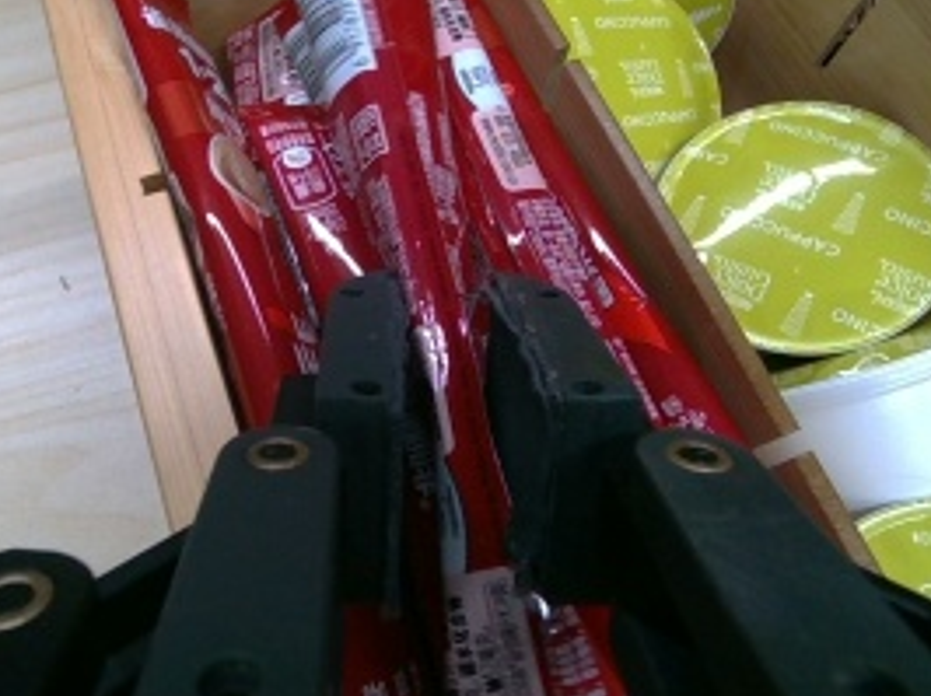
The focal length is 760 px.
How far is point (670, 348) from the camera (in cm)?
11.3
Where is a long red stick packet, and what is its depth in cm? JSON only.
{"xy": [222, 194], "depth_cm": 11.2}
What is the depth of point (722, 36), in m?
0.180
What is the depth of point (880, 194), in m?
0.142
